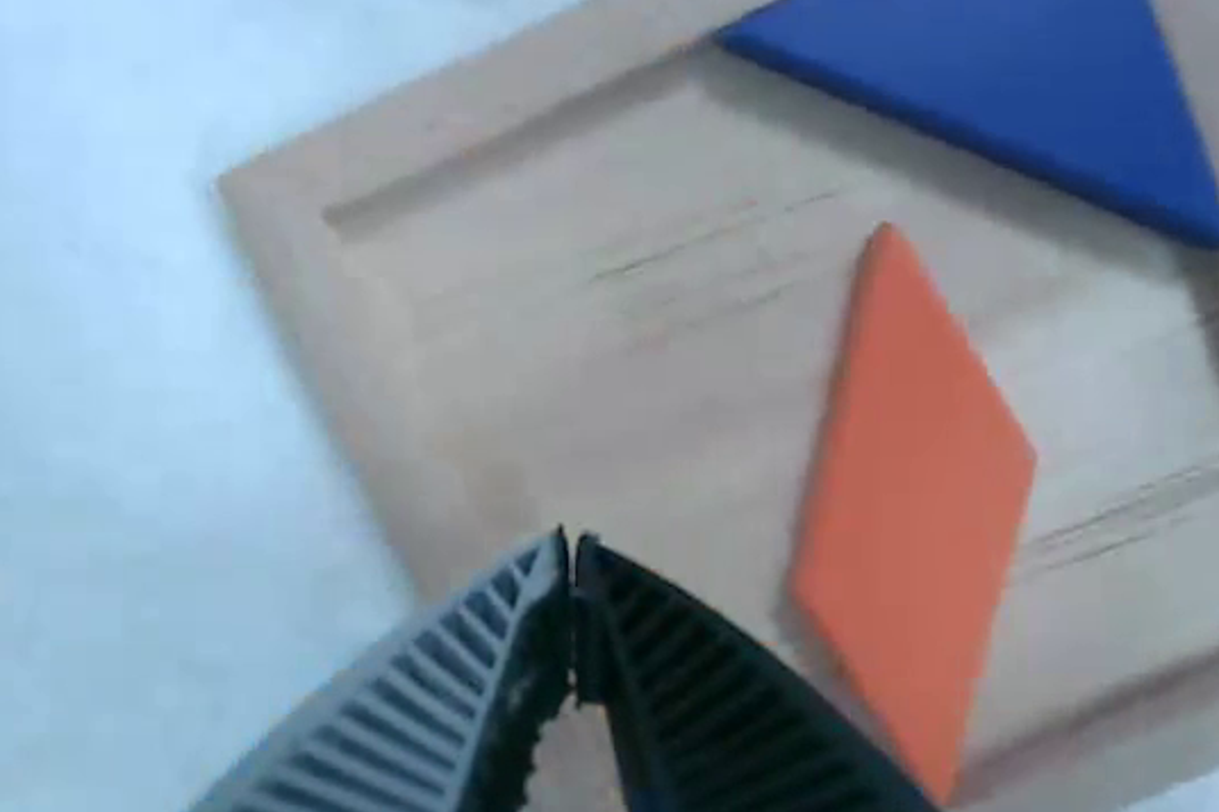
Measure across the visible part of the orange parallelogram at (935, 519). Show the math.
Real size ≈ 2.9 cm
Opposite edges: (802, 488), (1017, 538)
Size in the image = sqrt((1017 - 802)^2 + (538 - 488)^2) = 221 px
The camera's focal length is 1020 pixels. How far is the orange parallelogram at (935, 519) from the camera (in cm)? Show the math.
Depth = focal length * real size / size in the image = 1020 * 2.9 / 221 = 13.4 cm
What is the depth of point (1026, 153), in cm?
12.3
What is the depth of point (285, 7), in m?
0.13
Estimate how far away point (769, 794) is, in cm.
8.7
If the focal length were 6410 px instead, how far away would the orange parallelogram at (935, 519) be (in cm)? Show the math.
Depth = focal length * real size / size in the image = 6410 * 2.9 / 221 = 84.1 cm
